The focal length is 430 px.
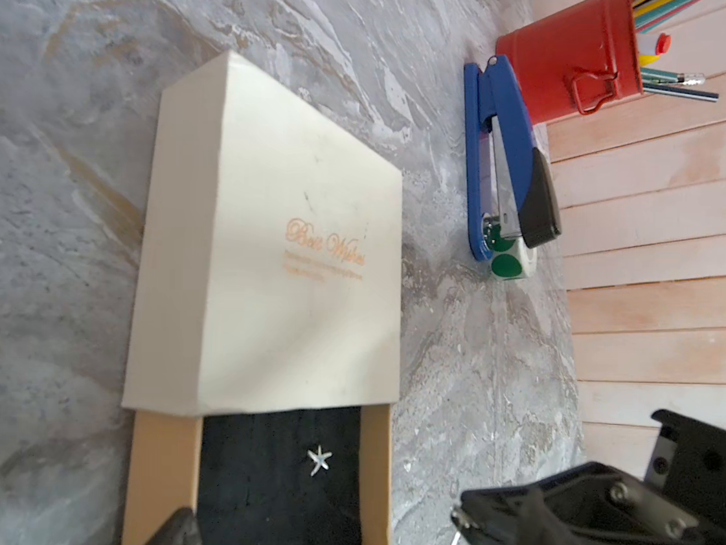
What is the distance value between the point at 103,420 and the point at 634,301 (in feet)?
2.295

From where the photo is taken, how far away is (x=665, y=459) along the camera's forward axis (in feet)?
0.541

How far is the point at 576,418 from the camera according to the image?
23.28 inches

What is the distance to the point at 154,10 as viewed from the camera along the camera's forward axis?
0.141 meters

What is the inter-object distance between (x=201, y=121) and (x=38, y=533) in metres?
0.105

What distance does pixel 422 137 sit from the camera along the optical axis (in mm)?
290

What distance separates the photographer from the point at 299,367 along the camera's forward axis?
0.128m

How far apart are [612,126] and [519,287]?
0.344m

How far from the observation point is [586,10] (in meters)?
0.390

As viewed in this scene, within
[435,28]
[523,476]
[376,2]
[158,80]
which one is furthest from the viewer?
[523,476]

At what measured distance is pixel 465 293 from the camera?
32.4 centimetres

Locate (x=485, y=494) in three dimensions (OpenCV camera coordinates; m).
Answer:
(0.039, 0.067, 0.140)

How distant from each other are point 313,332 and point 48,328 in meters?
0.069

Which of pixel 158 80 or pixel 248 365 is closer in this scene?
pixel 248 365

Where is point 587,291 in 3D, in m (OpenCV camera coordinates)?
(0.342, 0.028, 0.669)

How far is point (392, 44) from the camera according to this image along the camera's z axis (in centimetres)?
26.8

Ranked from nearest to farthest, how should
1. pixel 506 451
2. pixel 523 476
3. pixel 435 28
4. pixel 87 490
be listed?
1. pixel 87 490
2. pixel 435 28
3. pixel 506 451
4. pixel 523 476

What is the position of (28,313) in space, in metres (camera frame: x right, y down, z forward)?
(-0.082, 0.009, 0.106)

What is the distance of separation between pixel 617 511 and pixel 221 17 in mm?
217

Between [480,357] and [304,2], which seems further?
[480,357]

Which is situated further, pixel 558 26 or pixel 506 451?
pixel 558 26

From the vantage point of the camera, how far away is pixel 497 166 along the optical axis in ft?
1.121

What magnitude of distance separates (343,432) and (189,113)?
122 millimetres
